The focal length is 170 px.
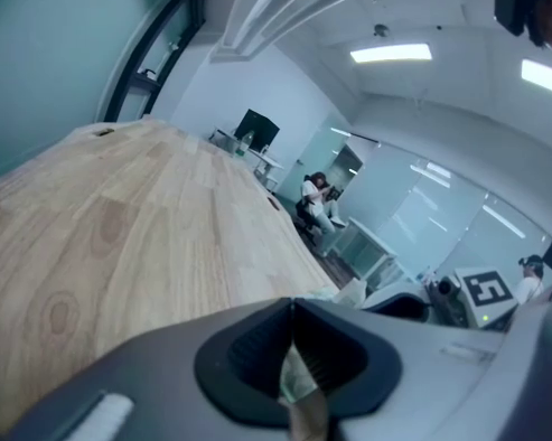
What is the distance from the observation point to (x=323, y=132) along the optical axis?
11.365 feet

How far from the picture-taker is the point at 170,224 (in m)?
0.28

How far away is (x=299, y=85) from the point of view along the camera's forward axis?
2.71 metres

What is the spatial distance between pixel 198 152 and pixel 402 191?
3.06 m

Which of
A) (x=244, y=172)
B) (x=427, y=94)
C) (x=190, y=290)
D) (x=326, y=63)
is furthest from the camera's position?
(x=326, y=63)

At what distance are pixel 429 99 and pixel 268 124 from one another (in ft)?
10.39

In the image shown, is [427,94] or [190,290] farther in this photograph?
[427,94]

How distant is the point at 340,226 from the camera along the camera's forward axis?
2434 millimetres

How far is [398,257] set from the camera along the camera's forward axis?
222.4 centimetres

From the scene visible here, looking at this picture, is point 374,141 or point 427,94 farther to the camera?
point 374,141

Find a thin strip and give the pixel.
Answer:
[300,385]

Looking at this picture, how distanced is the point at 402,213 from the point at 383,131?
1920 mm

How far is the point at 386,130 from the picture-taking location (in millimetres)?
2886

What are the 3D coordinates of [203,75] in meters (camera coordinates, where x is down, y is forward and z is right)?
(-2.325, 2.103, -1.222)

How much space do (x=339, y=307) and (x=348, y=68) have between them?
15.219 ft

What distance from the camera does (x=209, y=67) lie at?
2070 millimetres

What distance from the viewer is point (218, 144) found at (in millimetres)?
2632

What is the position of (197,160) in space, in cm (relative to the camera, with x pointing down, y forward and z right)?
(-24.5, 64.5, -32.6)
